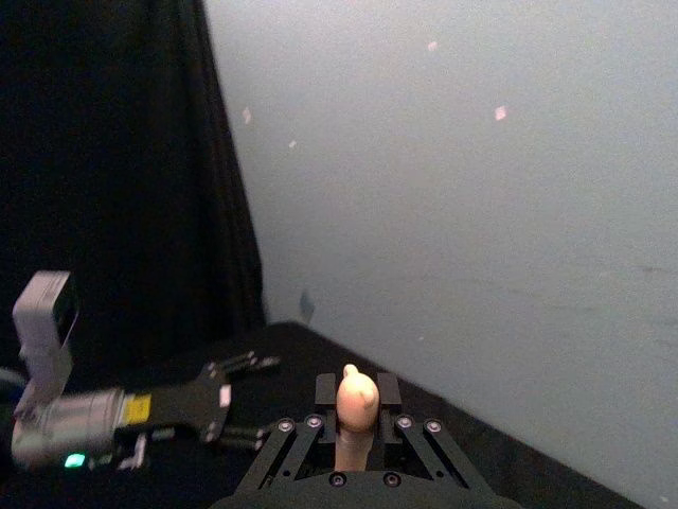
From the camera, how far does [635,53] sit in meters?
0.300

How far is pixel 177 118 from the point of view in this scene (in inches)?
35.79

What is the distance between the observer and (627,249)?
0.334m

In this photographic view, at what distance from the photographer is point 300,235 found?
0.803m

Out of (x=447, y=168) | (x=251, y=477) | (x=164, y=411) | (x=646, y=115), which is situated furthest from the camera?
(x=447, y=168)

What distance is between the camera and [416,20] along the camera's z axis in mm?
455

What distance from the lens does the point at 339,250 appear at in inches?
27.51

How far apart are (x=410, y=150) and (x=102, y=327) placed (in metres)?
0.736

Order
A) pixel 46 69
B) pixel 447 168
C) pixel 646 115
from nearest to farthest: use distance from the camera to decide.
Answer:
pixel 646 115 → pixel 447 168 → pixel 46 69

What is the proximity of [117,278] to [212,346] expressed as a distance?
0.832ft

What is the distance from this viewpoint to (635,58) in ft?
0.988

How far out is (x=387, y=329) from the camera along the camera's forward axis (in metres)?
0.638

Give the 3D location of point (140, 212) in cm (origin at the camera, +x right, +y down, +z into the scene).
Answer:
(-41.9, -9.0, 88.6)

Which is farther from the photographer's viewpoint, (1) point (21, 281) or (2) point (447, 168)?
(1) point (21, 281)

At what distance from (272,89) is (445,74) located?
16.03 inches

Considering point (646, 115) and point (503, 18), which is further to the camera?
point (503, 18)

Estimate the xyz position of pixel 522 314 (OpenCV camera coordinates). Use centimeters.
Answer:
(19.3, 6.2, 43.1)

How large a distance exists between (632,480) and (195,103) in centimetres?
95.6

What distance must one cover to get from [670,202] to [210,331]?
0.914 meters

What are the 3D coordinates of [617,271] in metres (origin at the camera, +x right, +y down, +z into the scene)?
(0.234, 0.014, 0.345)

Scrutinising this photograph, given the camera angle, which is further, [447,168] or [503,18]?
[447,168]

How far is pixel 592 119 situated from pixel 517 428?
0.337m

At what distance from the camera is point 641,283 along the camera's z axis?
33.2cm
